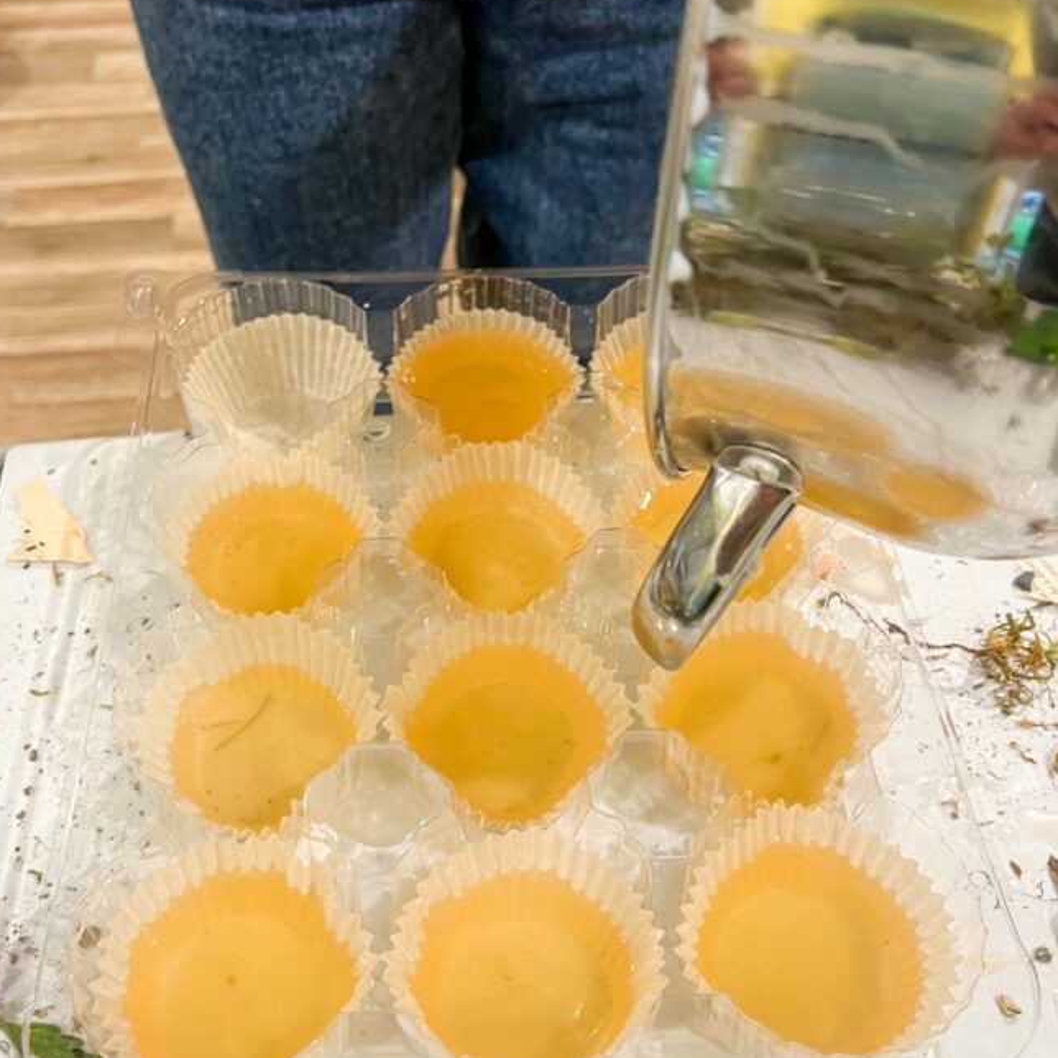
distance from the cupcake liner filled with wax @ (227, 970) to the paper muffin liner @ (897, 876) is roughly 16.6 centimeters
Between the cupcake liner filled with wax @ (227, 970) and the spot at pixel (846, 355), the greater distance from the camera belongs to the cupcake liner filled with wax @ (227, 970).
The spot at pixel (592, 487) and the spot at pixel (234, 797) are 15.3 centimeters apart.
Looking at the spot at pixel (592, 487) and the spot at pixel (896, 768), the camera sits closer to the spot at pixel (896, 768).
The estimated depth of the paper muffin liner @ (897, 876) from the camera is 40.3 centimeters.
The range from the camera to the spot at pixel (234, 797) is 43.7 centimeters.
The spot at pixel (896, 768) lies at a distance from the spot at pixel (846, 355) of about 19.9 centimeters.
